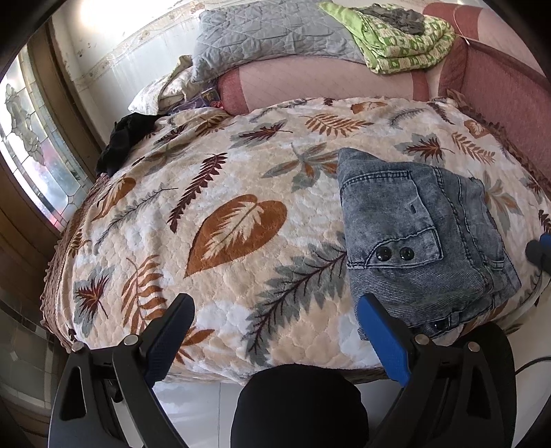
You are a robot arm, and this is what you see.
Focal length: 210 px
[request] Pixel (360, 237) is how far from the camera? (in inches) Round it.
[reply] 8 inches.
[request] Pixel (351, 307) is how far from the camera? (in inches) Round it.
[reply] 8 inches.
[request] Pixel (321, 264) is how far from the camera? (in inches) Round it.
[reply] 9 inches.
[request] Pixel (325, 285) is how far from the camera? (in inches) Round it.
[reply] 8 inches.
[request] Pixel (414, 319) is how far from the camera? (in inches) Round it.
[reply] 5 inches.
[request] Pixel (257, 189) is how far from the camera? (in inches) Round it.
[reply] 13 inches.
